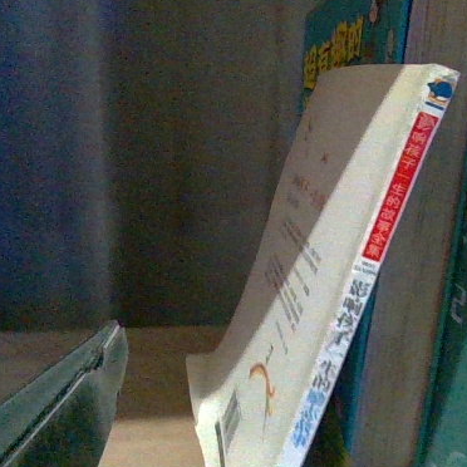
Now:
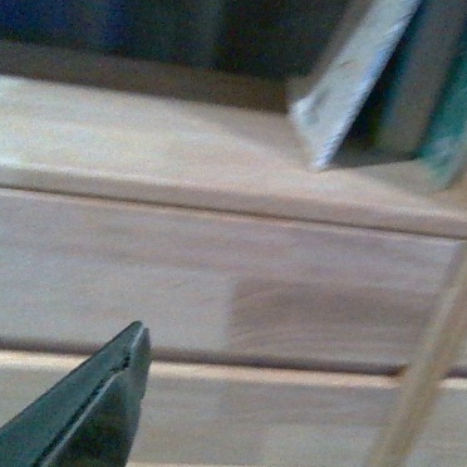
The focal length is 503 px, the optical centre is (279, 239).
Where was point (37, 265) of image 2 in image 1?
out of view
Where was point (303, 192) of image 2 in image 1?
out of view
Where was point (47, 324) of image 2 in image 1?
out of view
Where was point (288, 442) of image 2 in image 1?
out of view
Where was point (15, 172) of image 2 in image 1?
out of view
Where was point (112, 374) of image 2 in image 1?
on the gripper
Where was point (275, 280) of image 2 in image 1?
out of view
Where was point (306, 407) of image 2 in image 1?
out of view
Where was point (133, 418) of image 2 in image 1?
on the gripper
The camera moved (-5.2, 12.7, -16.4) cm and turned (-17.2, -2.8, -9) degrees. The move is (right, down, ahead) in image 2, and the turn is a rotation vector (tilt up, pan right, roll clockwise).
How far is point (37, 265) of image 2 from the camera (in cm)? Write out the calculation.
Same point in image 1: out of view, so can't triangulate
Depth by eye: about 34.9 cm
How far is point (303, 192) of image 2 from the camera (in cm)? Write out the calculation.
Same point in image 1: out of view, so can't triangulate
Depth by eye: about 35.1 cm
